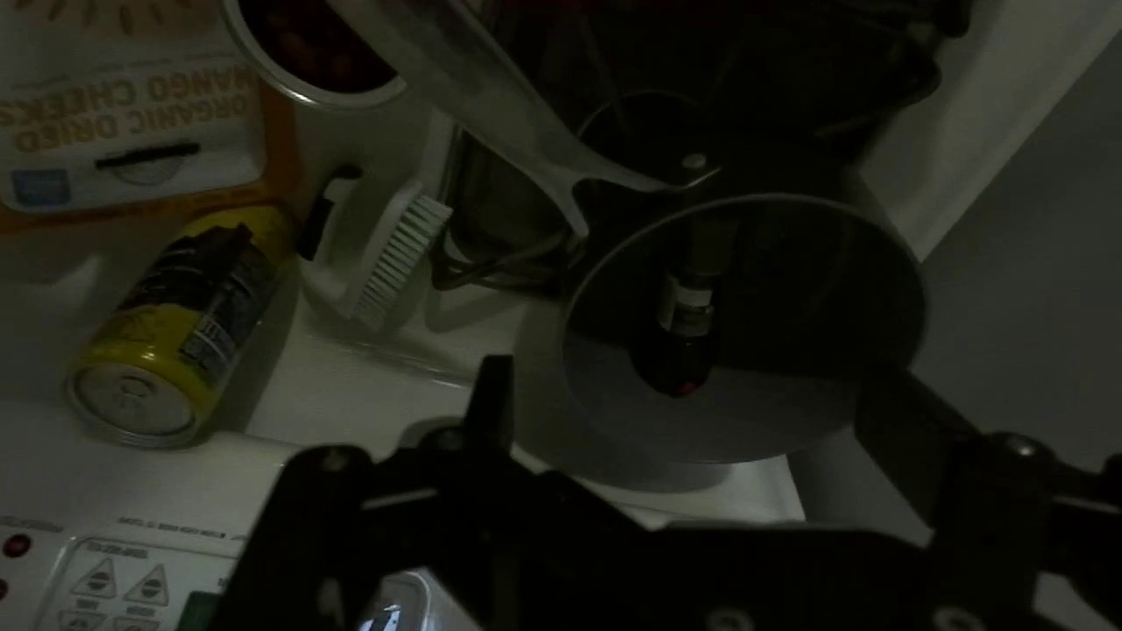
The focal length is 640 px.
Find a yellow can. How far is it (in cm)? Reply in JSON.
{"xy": [188, 325], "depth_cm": 28.5}
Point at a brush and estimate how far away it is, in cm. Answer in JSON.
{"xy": [399, 255], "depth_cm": 35.5}
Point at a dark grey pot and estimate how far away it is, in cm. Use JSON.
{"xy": [789, 424], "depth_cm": 37.1}
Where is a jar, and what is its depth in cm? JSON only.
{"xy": [684, 345], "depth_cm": 36.6}
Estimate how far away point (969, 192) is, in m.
0.375
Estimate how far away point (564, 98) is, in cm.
34.3
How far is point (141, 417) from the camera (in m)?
0.285
